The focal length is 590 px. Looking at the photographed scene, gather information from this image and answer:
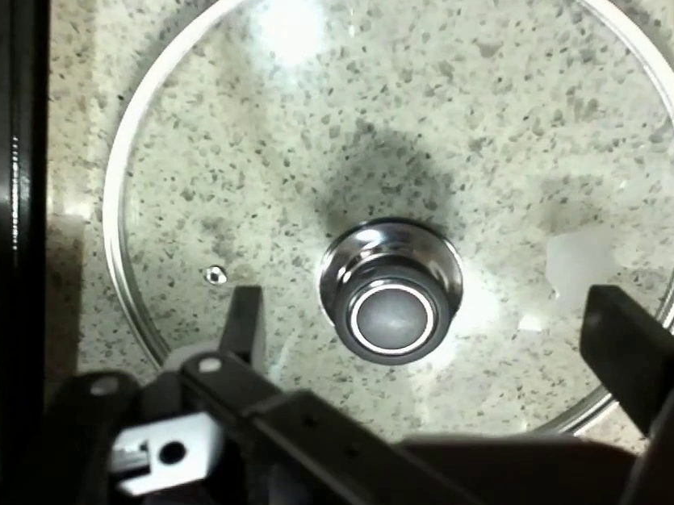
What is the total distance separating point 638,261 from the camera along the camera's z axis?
10.69 inches

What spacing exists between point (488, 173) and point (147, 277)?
17.0cm

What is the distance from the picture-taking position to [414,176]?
10.28 inches

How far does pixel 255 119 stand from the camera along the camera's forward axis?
0.255m

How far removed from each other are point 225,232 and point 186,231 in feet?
0.063

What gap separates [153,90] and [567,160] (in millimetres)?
179

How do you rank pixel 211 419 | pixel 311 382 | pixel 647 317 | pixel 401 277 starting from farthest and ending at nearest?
pixel 311 382 > pixel 401 277 > pixel 647 317 > pixel 211 419

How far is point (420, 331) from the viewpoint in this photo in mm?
234

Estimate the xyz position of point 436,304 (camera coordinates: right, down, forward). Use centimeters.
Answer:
(3.8, 2.0, 23.1)

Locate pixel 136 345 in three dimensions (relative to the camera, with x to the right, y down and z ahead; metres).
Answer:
(-0.107, 0.050, 0.311)

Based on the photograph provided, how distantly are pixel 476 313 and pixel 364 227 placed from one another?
7.1 centimetres

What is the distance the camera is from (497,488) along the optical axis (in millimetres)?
87

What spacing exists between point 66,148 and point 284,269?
114mm

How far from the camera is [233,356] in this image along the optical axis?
0.385ft

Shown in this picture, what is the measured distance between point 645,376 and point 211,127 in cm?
19.3

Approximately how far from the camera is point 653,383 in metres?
0.130

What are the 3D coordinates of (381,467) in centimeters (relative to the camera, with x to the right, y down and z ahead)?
(0.6, 2.9, 8.0)

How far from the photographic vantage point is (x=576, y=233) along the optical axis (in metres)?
0.268

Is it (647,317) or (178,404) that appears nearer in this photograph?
(178,404)

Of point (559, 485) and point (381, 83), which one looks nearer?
point (559, 485)

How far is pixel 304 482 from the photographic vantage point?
84mm

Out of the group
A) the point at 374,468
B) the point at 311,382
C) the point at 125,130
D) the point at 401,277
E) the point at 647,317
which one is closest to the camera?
the point at 374,468

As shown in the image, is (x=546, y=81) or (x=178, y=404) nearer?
(x=178, y=404)
